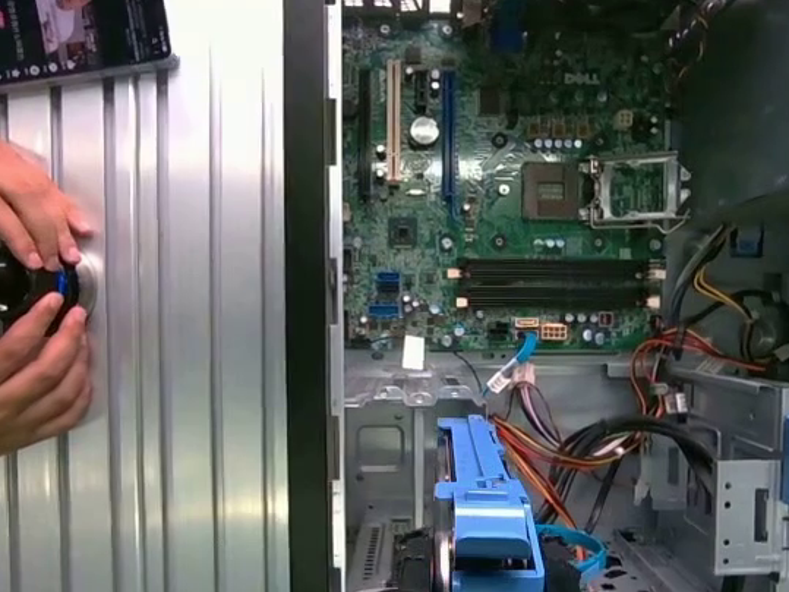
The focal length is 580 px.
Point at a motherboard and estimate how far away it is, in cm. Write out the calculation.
Position in the image: (513, 169)
Edges: (510, 44), (510, 348)
Apparent size = 348 − 44 = 304 px
Real size ≈ 22.4 cm
Distance from the camera = focal length × real size / apparent size = 580 × 22.4 / 304 = 42.7 cm
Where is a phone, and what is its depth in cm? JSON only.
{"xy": [31, 35], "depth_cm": 42.0}
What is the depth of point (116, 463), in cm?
44.9
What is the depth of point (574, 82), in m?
0.427
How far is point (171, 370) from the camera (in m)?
0.447
